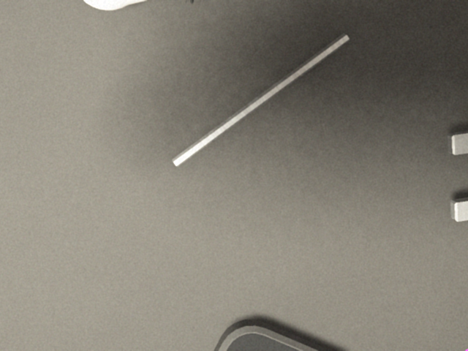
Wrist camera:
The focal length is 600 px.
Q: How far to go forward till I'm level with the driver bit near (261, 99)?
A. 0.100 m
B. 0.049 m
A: A.
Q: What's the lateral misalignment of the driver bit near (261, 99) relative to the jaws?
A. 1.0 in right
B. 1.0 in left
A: A.
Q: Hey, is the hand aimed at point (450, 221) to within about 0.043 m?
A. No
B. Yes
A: A.
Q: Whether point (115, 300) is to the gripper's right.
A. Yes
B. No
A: B.
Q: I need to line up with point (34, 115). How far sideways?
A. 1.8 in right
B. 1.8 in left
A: B.
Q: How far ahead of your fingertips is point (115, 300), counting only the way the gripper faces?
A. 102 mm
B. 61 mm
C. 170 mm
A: A.
